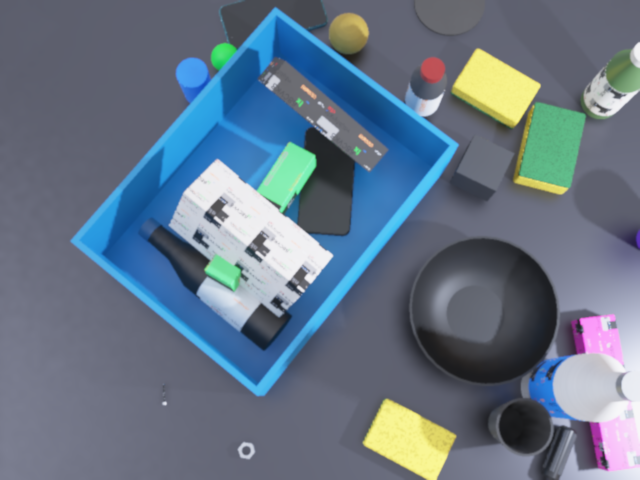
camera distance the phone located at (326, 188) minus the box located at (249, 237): 16 centimetres
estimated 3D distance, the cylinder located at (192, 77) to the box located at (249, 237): 27 centimetres
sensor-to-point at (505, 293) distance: 108 centimetres
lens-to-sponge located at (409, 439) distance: 103 centimetres
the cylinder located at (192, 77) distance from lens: 108 centimetres
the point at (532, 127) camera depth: 110 centimetres
